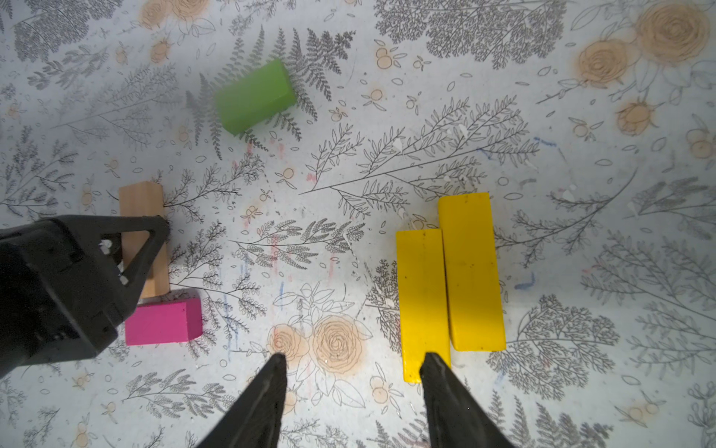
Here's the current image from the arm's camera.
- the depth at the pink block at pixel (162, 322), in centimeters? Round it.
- 20cm.
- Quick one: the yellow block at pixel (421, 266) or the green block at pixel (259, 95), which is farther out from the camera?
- The green block.
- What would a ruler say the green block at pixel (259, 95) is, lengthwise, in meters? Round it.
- 0.06m.
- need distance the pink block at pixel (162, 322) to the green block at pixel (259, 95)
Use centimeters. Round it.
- 18cm.
